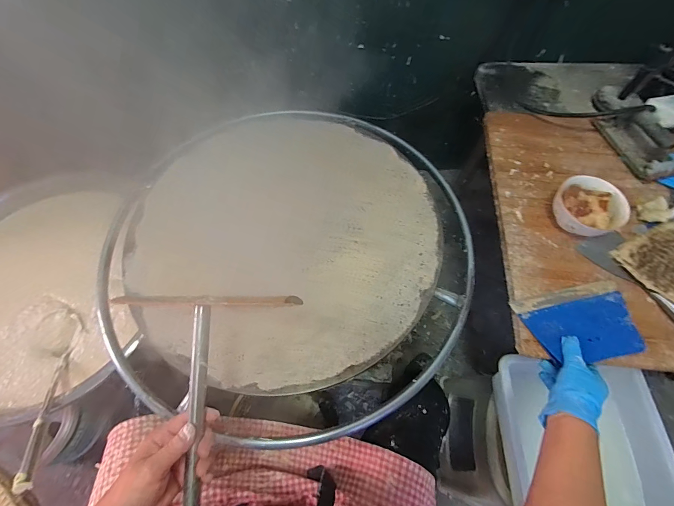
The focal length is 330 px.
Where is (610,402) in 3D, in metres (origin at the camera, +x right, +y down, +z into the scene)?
(0.587, 0.319, 0.700)

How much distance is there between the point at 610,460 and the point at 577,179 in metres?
0.592

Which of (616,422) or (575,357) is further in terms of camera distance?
(616,422)

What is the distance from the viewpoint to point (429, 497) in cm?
50.9

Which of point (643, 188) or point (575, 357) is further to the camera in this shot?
point (643, 188)

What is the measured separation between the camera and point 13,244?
0.846 metres

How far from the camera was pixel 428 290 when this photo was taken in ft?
1.826

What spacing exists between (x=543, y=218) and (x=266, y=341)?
57.6cm

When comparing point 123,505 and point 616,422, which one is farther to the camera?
point 616,422

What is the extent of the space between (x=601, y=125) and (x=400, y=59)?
1.796 ft

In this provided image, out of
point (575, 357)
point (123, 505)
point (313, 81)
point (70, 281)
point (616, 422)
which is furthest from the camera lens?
point (313, 81)

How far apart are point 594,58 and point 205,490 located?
1314 millimetres

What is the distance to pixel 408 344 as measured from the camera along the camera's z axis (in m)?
1.090

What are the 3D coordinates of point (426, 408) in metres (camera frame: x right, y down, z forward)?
(0.155, 0.269, 0.564)

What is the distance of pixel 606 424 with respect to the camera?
70.3 cm

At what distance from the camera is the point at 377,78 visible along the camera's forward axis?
40.21 inches

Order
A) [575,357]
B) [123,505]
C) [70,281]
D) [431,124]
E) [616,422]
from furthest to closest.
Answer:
[431,124]
[70,281]
[616,422]
[575,357]
[123,505]

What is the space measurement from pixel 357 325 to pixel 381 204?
243mm

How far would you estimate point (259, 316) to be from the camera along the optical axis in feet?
1.695

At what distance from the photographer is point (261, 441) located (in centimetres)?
48.8

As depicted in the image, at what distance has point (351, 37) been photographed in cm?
90.1

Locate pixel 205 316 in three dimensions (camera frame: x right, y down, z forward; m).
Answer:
(-0.158, 0.076, 0.392)

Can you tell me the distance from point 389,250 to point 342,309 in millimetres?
142
